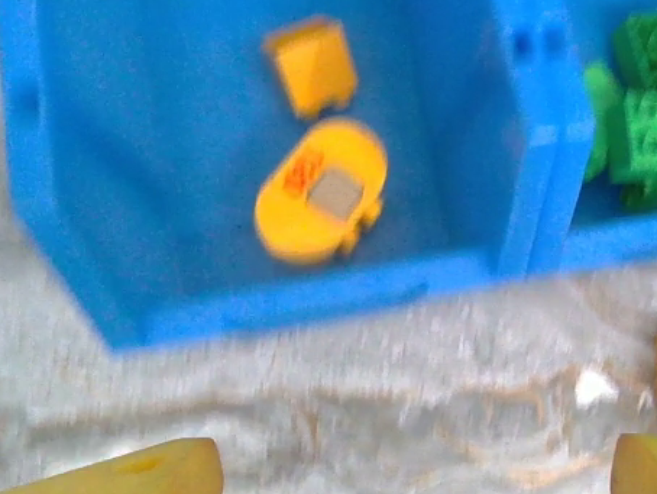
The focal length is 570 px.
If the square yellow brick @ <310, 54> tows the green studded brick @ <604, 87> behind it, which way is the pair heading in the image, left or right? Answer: left
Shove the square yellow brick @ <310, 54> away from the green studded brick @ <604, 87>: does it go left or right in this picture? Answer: left
